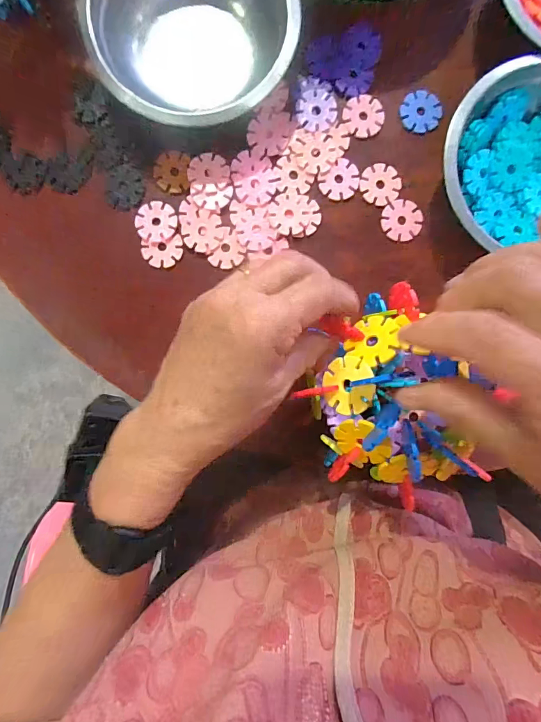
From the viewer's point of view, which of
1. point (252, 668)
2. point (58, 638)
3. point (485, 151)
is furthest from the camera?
point (485, 151)

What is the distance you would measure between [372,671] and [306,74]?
38.3cm

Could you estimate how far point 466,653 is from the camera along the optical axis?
0.184 meters

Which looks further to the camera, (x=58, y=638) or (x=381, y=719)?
(x=58, y=638)

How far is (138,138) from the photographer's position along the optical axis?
31.1 centimetres

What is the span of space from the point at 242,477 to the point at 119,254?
21.7cm

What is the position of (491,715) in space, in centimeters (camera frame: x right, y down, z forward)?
(8.9, 14.3, 16.2)

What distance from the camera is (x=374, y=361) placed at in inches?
8.49

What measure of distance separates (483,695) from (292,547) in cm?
11.9

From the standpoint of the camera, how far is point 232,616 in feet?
0.656

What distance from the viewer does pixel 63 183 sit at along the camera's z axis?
31.1 centimetres

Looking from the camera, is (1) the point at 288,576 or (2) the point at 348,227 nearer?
(1) the point at 288,576

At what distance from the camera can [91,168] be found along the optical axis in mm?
312

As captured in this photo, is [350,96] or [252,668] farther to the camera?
[350,96]

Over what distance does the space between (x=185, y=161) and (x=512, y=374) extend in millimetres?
278

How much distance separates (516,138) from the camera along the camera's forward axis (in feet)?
0.989

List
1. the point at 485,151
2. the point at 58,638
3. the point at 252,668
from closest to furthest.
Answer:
the point at 252,668 < the point at 58,638 < the point at 485,151

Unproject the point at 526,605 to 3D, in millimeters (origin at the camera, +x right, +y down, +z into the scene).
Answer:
(127, 121, 199)

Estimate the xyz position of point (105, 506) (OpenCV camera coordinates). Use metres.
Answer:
(-0.082, 0.073, 0.200)

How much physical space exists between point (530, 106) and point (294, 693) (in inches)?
15.89

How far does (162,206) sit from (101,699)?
0.986 ft

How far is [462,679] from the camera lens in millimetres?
174

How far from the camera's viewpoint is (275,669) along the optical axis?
0.537 ft
